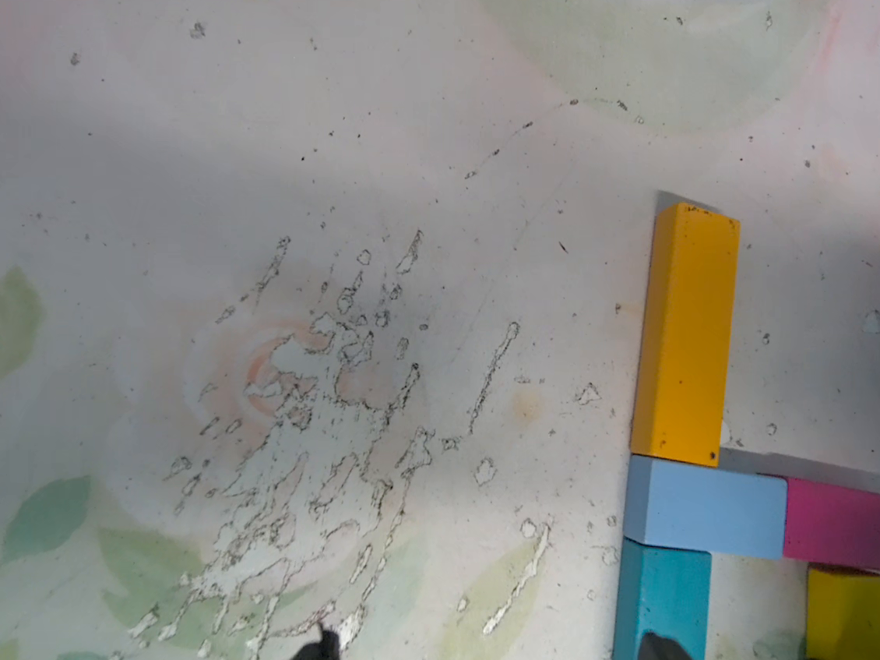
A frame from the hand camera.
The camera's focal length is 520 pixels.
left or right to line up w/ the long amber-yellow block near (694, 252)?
right
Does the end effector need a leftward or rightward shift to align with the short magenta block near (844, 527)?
right
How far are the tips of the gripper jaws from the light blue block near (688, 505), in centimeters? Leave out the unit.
11.7
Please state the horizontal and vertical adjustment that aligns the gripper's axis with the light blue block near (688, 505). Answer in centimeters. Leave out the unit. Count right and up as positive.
7.1, -4.7
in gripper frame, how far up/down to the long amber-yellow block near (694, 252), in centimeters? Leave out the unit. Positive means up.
2.7
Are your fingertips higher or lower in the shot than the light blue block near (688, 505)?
lower
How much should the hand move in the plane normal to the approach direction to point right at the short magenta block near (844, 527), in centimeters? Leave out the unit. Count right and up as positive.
13.9, -6.7
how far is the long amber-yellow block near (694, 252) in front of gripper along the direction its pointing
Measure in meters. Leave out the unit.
0.126
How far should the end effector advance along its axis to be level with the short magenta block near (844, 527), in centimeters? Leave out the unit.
9.0
